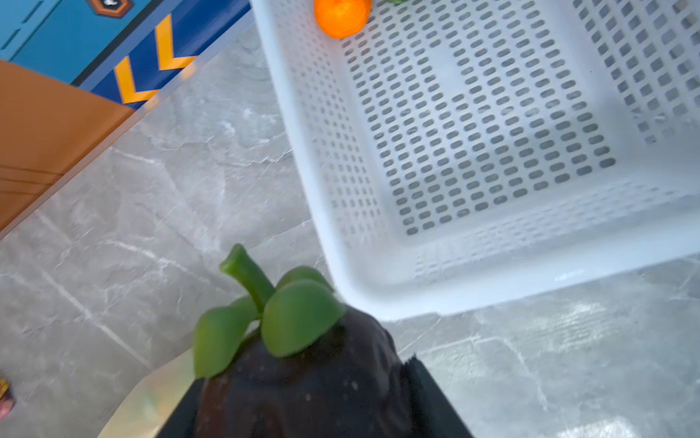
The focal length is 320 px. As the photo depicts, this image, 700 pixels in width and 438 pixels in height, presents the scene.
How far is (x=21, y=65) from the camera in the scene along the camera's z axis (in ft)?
1.08

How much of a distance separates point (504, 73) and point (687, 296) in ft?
0.68

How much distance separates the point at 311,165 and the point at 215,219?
0.21 metres

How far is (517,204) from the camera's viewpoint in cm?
29.1

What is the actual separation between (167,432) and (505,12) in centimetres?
36.1

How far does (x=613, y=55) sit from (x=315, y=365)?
310 millimetres

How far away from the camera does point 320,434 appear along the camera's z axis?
63mm

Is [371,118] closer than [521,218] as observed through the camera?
No

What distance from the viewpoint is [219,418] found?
0.07 m

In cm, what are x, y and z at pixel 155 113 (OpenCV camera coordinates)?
(-28.5, -14.4, 42.9)

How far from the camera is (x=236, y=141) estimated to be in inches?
15.20

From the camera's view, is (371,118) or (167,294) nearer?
(371,118)

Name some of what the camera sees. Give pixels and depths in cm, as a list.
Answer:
- dark brown fruit (304, 402): 6.5 cm
- white basket (512, 273): 20.2 cm

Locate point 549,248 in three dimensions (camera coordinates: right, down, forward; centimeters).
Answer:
(11.7, 1.5, 20.7)

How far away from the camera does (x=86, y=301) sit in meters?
0.46

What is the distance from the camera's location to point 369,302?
22.6cm

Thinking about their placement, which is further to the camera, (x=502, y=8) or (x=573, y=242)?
(x=502, y=8)

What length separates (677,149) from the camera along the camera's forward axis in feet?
0.77
